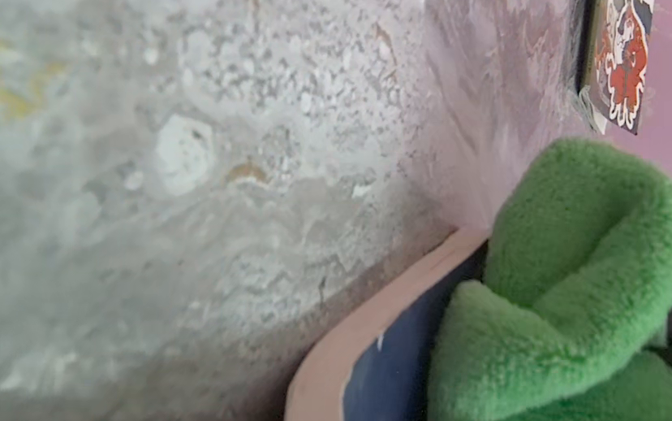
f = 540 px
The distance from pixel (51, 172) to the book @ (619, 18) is 499 mm.
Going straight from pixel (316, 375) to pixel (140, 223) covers 46 mm.
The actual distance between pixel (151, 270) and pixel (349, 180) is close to 52 mm.
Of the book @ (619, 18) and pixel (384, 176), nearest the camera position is pixel (384, 176).
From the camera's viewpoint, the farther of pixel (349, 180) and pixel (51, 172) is pixel (349, 180).
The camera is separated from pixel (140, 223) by 68 mm.
